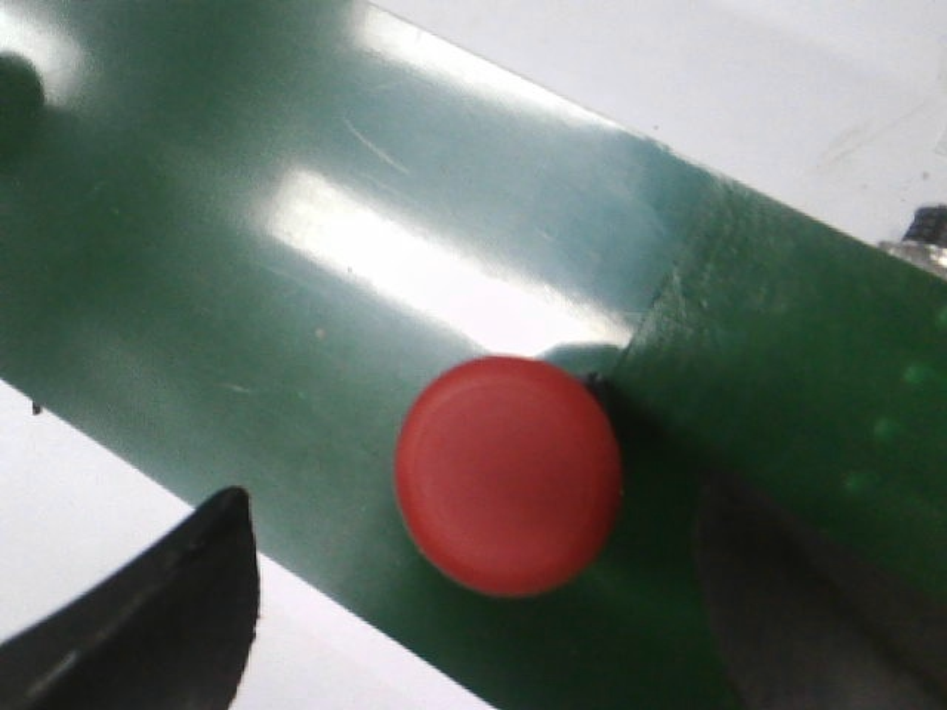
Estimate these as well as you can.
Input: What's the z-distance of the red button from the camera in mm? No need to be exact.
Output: 130
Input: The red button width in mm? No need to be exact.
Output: 41
